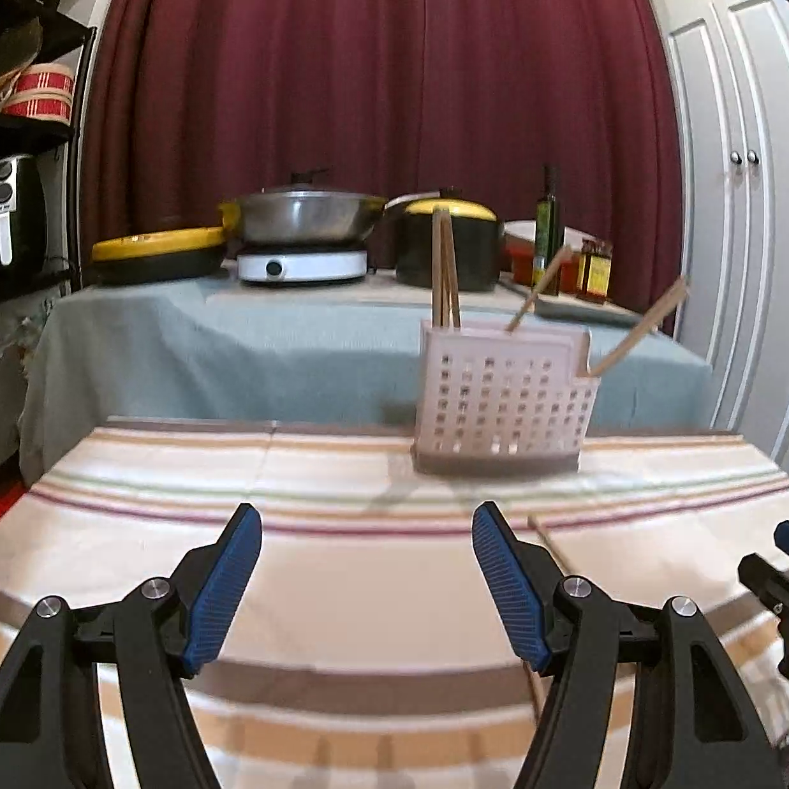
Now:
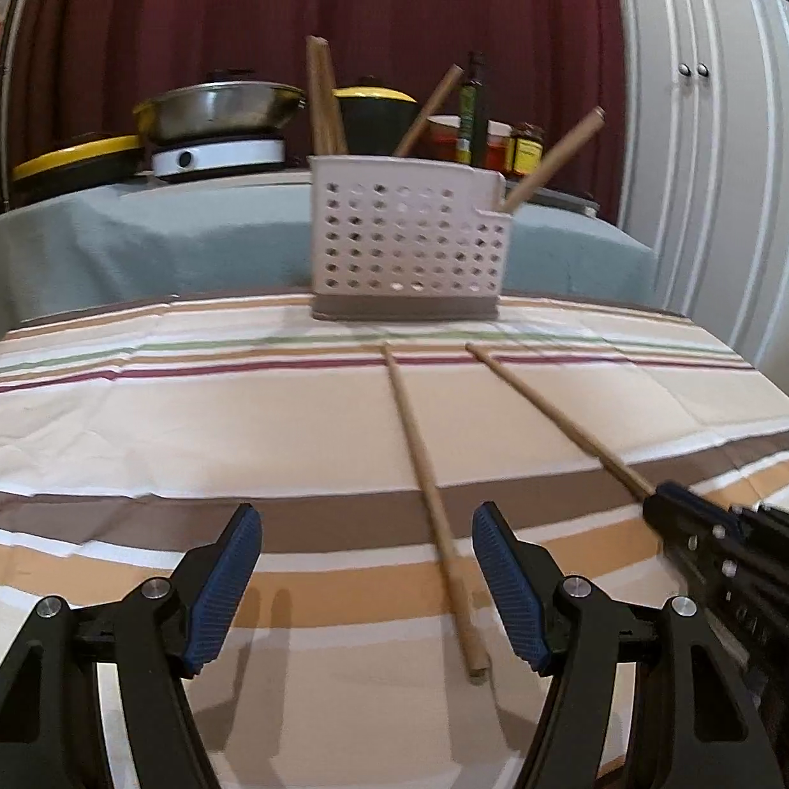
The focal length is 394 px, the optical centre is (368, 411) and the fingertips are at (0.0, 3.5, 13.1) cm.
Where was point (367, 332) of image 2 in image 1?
[467, 494]
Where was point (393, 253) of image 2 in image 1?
[495, 420]
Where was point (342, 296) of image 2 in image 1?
[447, 457]
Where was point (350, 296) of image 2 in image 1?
[453, 458]
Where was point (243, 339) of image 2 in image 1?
[354, 496]
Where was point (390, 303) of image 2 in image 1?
[488, 463]
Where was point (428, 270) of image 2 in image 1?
[524, 433]
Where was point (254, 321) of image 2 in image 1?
[360, 473]
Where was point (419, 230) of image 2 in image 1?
[519, 399]
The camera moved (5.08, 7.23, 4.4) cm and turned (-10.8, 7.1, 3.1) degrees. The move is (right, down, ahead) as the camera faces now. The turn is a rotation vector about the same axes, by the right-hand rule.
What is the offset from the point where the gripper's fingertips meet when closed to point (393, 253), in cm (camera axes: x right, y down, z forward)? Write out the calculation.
Match in image 1: (495, 420)
Lens distortion: too large to triangulate
Depth by eye: about 32.7 cm
Right of the camera: about 2.3 cm
Down from the camera: about -14.0 cm
From the fingertips = (right, down, depth) - fingertips = (2.3, -14.0, 32.7) - (0.0, 3.5, 13.1) = (2.3, -17.5, 19.6) cm
Would closing now pinch that exact spot? no
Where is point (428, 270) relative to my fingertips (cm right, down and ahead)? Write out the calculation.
Match in image 1: (524, 433)
Lens distortion: too large to triangulate
Depth by eye: about 33.5 cm
Right of the camera: about 5.4 cm
Down from the camera: about -12.7 cm
From the fingertips = (right, down, depth) - fingertips = (5.4, -12.7, 33.5) - (0.0, 3.5, 13.1) = (5.4, -16.2, 20.4) cm
Would closing now pinch that exact spot? no
